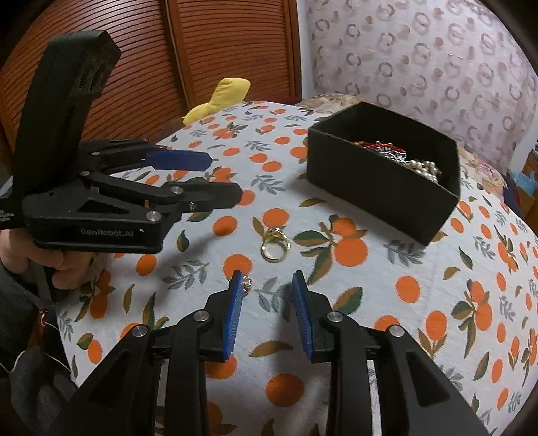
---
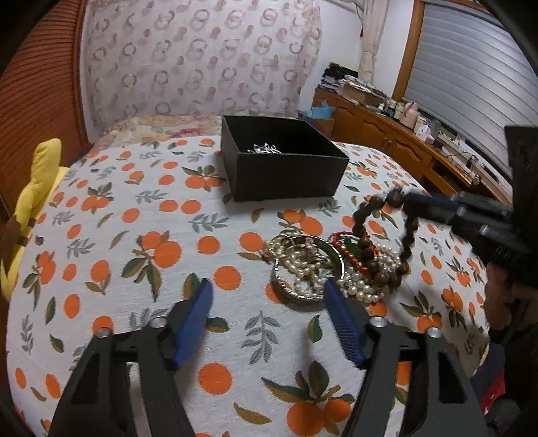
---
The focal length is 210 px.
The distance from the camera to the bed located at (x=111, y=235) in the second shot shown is 15.6cm.
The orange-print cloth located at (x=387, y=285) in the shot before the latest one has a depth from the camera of 12.2cm.
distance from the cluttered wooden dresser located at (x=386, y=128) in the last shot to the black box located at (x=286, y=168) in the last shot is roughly 156.0cm
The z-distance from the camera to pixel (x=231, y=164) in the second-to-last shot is 22.9cm.
